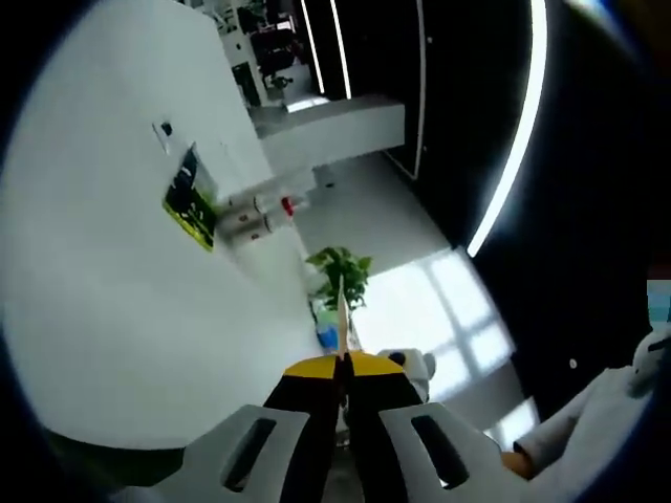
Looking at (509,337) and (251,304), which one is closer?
(251,304)

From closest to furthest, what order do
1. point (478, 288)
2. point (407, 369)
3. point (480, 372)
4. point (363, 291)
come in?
point (407, 369), point (363, 291), point (480, 372), point (478, 288)

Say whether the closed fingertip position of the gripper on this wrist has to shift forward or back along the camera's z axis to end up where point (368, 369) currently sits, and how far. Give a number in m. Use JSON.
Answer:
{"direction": "back", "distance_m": 0.039}

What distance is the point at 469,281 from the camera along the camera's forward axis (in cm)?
252.3

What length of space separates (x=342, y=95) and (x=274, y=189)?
5604 millimetres

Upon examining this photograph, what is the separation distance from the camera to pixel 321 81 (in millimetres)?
4291

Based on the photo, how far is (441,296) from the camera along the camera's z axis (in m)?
2.467

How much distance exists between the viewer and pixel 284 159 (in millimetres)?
2736

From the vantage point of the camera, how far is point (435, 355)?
2106 millimetres

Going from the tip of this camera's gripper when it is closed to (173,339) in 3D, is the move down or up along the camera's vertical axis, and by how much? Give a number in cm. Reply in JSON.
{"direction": "down", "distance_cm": 3.4}

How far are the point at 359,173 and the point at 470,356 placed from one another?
3245 millimetres

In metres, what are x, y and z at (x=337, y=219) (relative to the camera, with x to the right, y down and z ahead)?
(-0.036, -0.459, 3.158)

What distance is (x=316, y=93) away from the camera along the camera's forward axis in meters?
4.579

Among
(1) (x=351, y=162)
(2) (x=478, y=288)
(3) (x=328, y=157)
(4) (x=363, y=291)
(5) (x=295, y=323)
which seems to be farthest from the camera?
(1) (x=351, y=162)

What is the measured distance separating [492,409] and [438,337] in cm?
121.7

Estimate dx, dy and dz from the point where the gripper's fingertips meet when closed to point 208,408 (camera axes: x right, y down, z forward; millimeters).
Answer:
(-132, 110, 32)

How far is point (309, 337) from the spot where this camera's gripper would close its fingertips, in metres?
0.720

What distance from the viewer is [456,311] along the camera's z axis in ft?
7.681

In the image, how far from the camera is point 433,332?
225.3 centimetres

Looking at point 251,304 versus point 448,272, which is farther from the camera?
point 448,272

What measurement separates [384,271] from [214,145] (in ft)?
8.173

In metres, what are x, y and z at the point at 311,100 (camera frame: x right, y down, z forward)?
(-0.684, -3.753, 4.561)

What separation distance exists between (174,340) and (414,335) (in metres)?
2.476

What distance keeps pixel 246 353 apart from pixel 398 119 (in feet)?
10.900

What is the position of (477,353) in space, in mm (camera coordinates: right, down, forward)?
(1609, 1189, 2032)

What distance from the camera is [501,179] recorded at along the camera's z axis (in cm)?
149.3

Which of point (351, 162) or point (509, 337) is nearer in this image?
point (509, 337)
